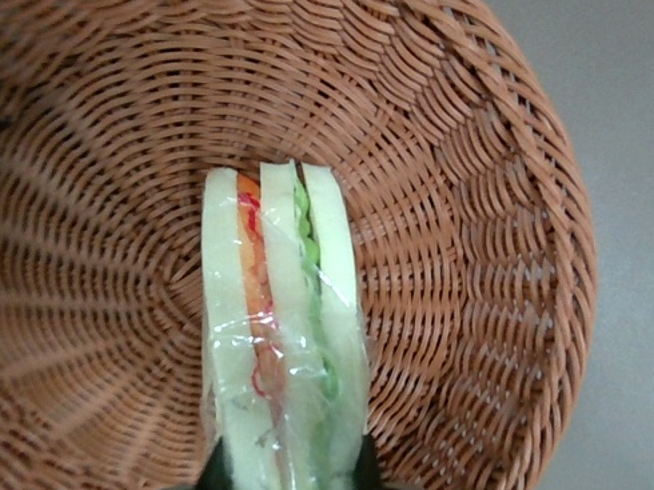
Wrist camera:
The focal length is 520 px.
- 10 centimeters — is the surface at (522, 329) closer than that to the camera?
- No
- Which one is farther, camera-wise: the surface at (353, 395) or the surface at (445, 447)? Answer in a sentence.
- I think the surface at (445, 447).
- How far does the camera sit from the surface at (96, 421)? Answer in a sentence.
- I'd say 24.0 centimeters.
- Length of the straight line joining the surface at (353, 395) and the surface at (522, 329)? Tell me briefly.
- About 8.3 centimeters, straight-line.
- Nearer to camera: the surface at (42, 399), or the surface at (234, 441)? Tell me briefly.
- The surface at (234, 441), it seems.
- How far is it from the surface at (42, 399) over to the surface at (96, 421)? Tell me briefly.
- Estimated: 2.5 centimeters.
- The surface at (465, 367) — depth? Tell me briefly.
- Depth: 22.5 centimeters.
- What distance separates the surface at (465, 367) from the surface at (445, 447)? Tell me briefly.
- Roughly 3.6 centimeters in a straight line.
